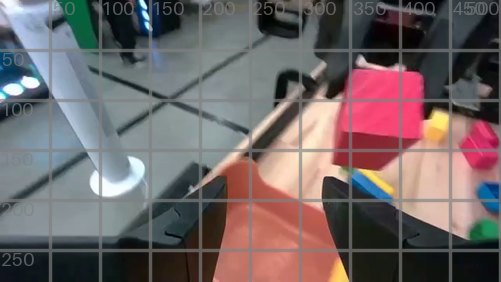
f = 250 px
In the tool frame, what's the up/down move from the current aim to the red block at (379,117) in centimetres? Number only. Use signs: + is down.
-3.0
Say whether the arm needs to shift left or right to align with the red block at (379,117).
right
